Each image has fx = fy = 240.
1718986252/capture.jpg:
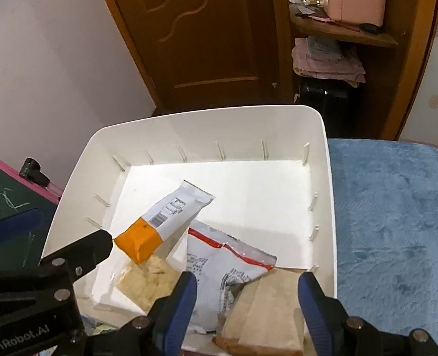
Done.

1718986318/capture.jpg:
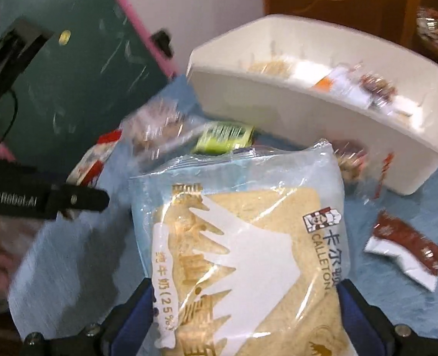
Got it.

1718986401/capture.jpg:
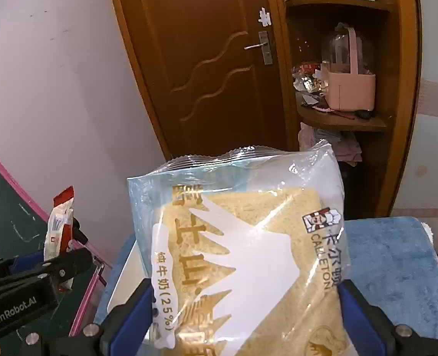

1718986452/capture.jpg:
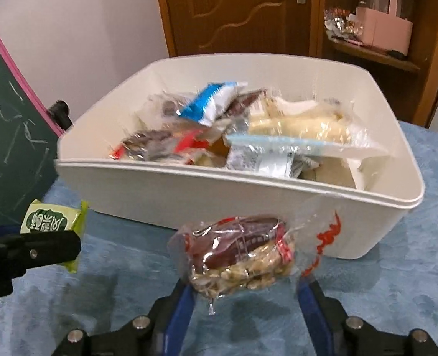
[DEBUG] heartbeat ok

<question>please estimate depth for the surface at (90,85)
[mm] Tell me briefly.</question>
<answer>Maybe 875 millimeters.</answer>
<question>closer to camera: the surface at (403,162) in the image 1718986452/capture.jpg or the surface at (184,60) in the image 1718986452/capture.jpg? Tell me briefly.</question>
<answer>Going with the surface at (403,162) in the image 1718986452/capture.jpg.</answer>
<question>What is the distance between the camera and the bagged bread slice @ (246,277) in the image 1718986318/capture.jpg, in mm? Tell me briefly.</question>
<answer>It's roughly 101 millimeters from the lens.</answer>
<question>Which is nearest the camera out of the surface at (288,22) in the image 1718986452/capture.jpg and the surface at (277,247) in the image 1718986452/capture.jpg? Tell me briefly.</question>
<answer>It looks like the surface at (277,247) in the image 1718986452/capture.jpg is nearer.</answer>
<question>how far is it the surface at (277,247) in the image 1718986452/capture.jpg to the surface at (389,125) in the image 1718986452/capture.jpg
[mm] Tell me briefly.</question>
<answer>Roughly 151 millimeters.</answer>
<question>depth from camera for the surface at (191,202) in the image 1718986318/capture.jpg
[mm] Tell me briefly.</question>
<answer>Approximately 124 millimeters.</answer>
